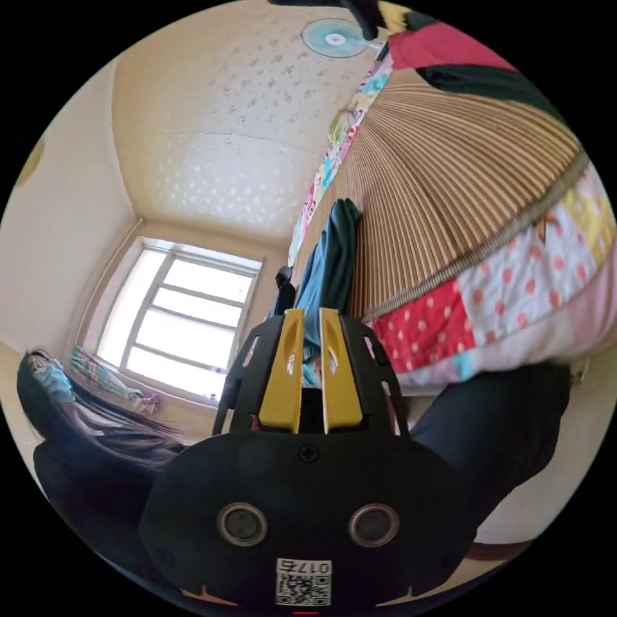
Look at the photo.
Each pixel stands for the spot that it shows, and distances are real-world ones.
Distance from the point at (202, 202) to the point at (361, 238)?

2.24 meters

Distance of the point at (361, 238) from the lens?

0.32 meters

Camera distance of the point at (288, 231)?

2.00 meters

Which one's further back, the point at (210, 186) or the point at (199, 226)?

the point at (199, 226)

From the point at (265, 196), how far is the point at (262, 200)?

0.06 meters

Say the depth of the point at (202, 202).

1.67 meters

What's the depth to the point at (262, 200)?

1.65 meters

How far away from the viewer does the point at (265, 196) sit?

1.61 meters

